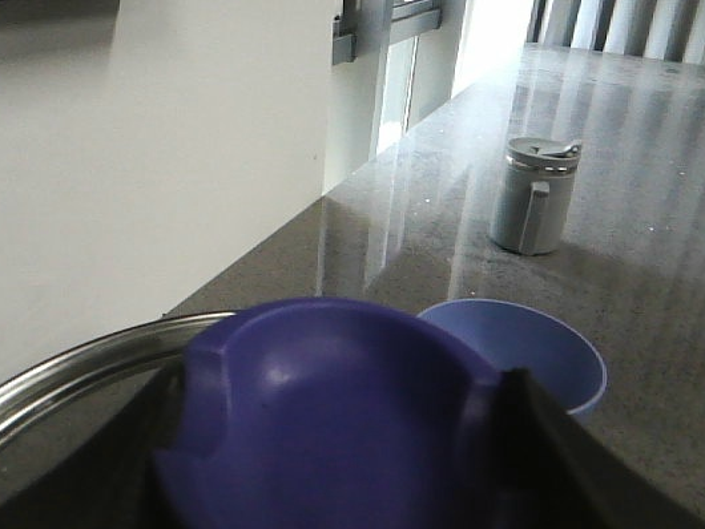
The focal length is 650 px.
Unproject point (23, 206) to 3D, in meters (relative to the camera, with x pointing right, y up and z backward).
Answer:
(-0.210, 0.037, -0.419)

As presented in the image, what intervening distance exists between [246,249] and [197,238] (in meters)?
0.108

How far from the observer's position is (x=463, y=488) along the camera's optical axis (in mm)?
110

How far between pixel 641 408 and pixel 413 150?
2.089 feet

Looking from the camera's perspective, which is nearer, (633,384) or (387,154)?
(633,384)

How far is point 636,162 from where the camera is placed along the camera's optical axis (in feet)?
3.753

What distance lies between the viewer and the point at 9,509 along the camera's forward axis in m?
0.071

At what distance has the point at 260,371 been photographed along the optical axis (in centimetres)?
12.1

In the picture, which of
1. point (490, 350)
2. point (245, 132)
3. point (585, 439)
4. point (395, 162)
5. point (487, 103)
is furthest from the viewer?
point (487, 103)

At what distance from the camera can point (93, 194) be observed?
0.475 metres

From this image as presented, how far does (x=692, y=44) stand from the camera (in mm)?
2177

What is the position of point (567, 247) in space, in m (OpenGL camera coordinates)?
(0.266, 0.021, -0.817)

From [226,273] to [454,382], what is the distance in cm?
58.3

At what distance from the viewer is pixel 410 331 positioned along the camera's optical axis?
0.129 meters

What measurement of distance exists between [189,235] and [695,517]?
0.568 meters

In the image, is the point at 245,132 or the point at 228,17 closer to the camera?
the point at 228,17

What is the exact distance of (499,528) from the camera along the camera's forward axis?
99mm

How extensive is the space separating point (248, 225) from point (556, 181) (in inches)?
13.78

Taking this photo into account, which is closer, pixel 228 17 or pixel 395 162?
pixel 228 17

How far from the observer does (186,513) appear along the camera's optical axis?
9.1 cm

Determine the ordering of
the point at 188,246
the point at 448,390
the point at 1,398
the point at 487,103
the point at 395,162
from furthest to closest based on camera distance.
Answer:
1. the point at 487,103
2. the point at 395,162
3. the point at 188,246
4. the point at 1,398
5. the point at 448,390

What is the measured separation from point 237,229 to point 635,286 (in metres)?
0.445

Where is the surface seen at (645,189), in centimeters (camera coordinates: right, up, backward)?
(45.5, 11.7, -102.3)
